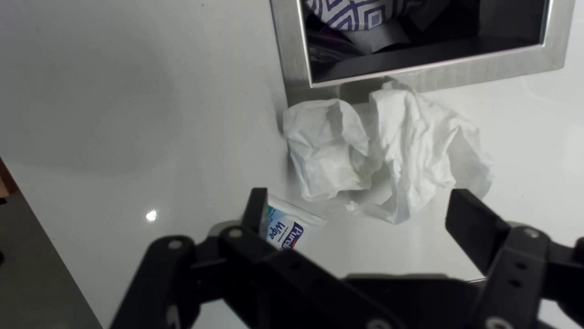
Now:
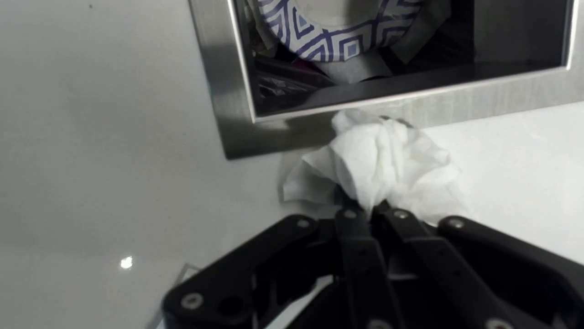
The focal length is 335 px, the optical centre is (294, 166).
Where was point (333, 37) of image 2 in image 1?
[359, 8]
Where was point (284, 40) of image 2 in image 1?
[316, 12]
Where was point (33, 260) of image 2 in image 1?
[155, 185]
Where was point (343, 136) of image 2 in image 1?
[375, 97]
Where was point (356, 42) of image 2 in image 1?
[379, 12]
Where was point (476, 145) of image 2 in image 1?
[472, 103]
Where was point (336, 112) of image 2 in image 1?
[370, 80]
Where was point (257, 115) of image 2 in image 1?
[313, 82]
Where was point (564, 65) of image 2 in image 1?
[541, 43]
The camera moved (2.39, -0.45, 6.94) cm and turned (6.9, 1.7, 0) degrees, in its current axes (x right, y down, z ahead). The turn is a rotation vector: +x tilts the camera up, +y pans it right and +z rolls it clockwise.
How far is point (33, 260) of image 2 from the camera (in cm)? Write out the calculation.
In image 1: (155, 185)
Lens distortion: small
With the camera's turn undone = (155, 185) rotated by (-6.9, -1.7, 0) degrees = (141, 226)
Shift in x = 141 - 33 = 108 px
Pixels from centre = 141 - 294 = -153 px
Depth = (focal length × move right - pixels from centre × move ahead) / shift = (335 × 2.39 - (-153) × 6.94) / 108 = (800.65 - (-1061.82)) / 108 = 1862.47 / 108 = 17.2 cm
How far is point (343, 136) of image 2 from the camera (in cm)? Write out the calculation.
In image 1: (375, 97)
Lens distortion: small
With the camera's turn undone = (375, 97) rotated by (-6.9, -1.7, 0) degrees = (363, 139)
Shift in x = 363 - 343 = 20 px
Pixels from centre = 363 - 294 = 69 px
Depth = (focal length × move right - pixels from centre × move ahead) / shift = (335 × 2.39 - 69 × 6.94) / 20 = (800.65 - 478.86) / 20 = 321.79 / 20 = 16.1 cm
